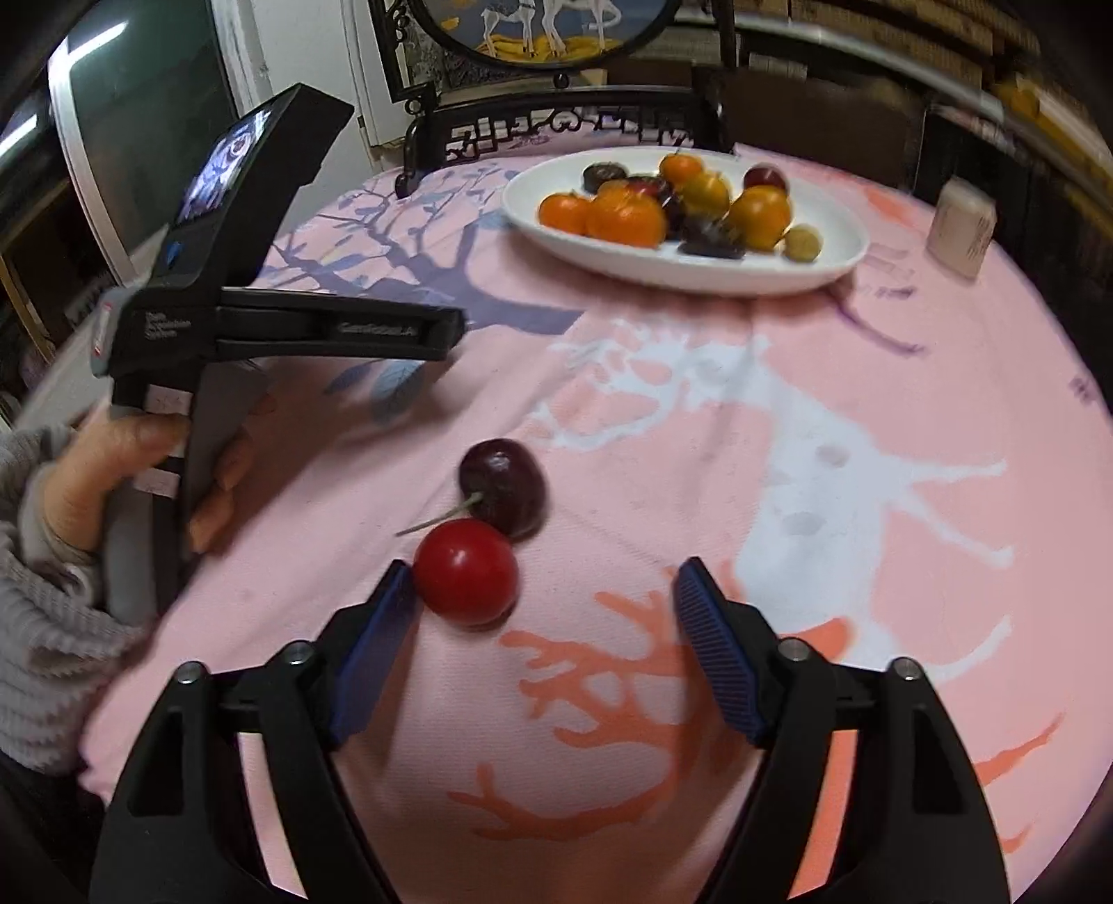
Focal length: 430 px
How long is the dark cherry at pixel column 496, row 469 in reality? Write numbers in words. Three centimetres
Any idea how wide the dark cherry at pixel column 496, row 469 is? Write numbers in words. Two centimetres
Between the dark cherry at pixel column 496, row 469 and the white oval plate, which is further from where the shot was taken? The white oval plate
What distance is the red cherry tomato from the camera at? Write numbers in words. Eleven centimetres
